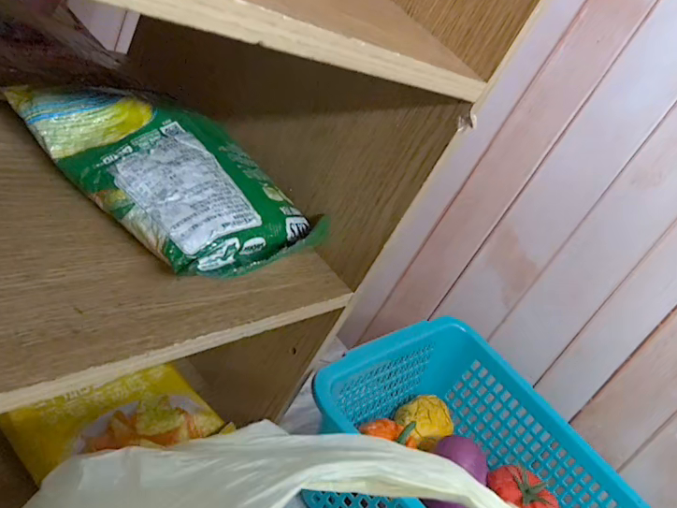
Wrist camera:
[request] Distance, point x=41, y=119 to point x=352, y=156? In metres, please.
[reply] 0.174 metres.
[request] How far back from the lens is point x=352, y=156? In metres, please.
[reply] 0.417 metres.
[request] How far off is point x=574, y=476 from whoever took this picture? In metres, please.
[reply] 0.572 metres.
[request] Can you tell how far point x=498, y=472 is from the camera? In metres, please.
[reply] 0.549 metres.
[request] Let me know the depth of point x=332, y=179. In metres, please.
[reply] 0.428 metres.
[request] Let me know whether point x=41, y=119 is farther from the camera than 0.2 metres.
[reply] Yes.
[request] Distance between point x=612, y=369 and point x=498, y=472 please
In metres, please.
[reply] 0.164 metres.
